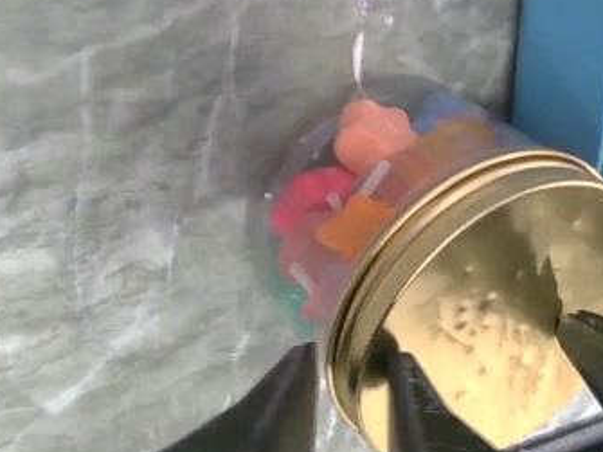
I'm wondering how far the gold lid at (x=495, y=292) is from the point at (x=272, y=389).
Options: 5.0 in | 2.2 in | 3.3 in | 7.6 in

2.2 in

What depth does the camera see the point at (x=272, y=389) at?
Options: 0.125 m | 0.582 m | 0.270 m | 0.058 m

0.125 m

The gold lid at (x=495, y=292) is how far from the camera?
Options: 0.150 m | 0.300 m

0.150 m

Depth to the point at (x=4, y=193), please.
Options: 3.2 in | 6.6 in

6.6 in

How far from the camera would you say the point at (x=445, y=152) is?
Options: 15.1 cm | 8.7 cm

15.1 cm

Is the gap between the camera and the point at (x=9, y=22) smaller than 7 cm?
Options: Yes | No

No

